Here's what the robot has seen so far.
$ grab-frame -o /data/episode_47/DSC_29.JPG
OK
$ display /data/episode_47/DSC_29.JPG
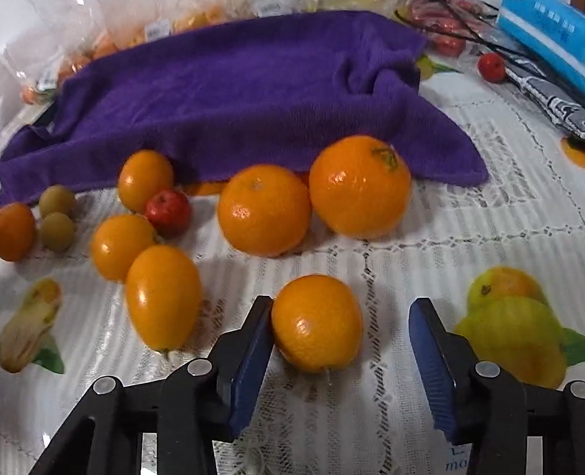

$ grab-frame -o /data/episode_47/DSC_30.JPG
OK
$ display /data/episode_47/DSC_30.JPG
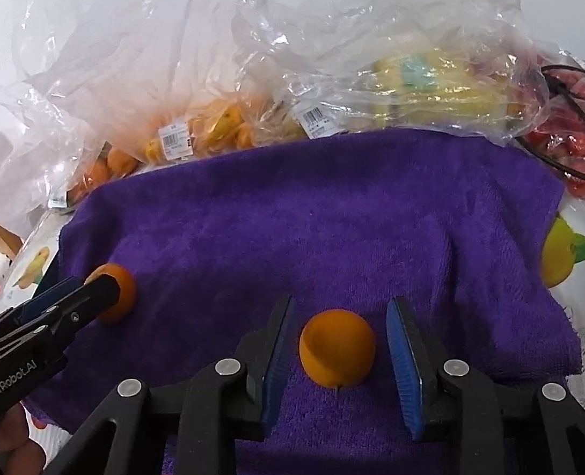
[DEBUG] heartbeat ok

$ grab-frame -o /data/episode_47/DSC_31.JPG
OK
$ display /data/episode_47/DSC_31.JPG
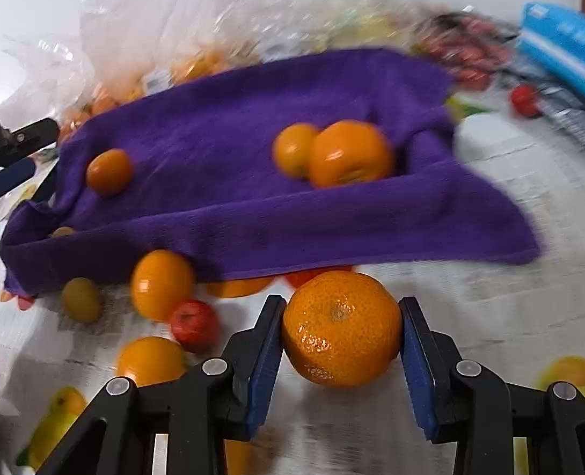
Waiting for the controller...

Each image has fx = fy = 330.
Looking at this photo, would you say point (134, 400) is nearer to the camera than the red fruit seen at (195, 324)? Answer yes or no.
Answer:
yes
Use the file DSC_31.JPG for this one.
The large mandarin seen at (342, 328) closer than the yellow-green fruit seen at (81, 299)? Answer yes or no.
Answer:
yes
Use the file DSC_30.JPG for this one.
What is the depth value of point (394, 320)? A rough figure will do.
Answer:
100 millimetres
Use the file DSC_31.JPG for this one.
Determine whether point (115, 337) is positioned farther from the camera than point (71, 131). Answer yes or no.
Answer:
no
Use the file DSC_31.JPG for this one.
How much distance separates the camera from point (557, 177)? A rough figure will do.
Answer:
154 millimetres
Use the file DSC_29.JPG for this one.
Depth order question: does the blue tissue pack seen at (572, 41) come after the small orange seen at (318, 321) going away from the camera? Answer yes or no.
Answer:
yes
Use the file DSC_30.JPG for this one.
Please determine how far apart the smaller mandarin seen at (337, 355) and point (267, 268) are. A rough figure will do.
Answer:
88 millimetres
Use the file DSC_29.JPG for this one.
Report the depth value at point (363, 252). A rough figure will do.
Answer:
143 millimetres
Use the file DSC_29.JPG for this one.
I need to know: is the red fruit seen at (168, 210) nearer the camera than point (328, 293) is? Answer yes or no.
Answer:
no
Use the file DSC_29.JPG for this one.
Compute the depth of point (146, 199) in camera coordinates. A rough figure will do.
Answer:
164 millimetres
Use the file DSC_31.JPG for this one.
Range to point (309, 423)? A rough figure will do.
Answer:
114 millimetres
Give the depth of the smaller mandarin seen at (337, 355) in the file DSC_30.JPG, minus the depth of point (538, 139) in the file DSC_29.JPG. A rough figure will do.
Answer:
-49 millimetres
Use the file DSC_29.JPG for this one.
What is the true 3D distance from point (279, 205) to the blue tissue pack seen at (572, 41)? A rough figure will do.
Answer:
288 millimetres
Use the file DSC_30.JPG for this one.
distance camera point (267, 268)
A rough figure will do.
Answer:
197 millimetres
